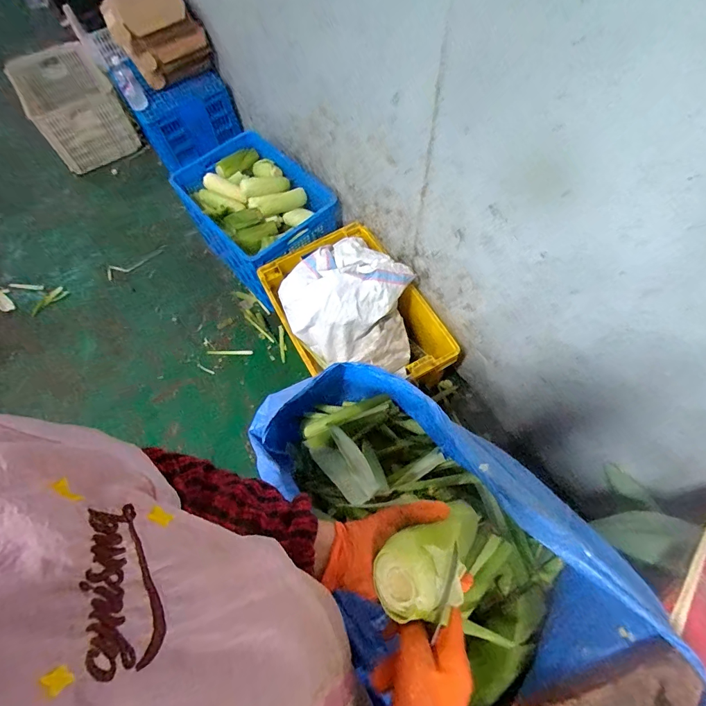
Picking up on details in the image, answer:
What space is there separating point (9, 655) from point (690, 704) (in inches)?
22.42

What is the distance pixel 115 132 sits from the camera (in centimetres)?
203.3

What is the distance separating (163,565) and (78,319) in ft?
5.977

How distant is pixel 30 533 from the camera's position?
16.2 centimetres

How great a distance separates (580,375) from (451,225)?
46.8 centimetres

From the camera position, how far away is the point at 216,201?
5.379 ft

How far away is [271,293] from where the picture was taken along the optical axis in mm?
1338

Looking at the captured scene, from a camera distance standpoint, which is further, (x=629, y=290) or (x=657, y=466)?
(x=657, y=466)

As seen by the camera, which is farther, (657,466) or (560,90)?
(657,466)

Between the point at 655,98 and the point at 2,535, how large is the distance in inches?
29.12

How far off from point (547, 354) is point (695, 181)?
481mm

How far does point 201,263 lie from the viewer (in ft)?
5.590

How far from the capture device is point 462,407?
1.359 m

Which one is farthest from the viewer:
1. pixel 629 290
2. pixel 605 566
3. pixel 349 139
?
pixel 349 139

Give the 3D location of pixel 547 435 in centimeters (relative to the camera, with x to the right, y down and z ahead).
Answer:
(54.7, 23.1, 109.2)

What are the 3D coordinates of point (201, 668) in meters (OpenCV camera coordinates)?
(-0.072, 0.151, 0.185)

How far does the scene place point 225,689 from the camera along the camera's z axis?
0.624 feet

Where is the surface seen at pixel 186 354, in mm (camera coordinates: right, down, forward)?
(-662, 7, 1540)

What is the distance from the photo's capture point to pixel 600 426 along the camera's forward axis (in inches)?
35.34

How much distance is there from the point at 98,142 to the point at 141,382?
150.5cm

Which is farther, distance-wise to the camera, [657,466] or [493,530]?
[657,466]

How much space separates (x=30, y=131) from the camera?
1936mm

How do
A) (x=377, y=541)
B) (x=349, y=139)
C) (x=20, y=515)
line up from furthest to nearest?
(x=349, y=139) > (x=377, y=541) > (x=20, y=515)
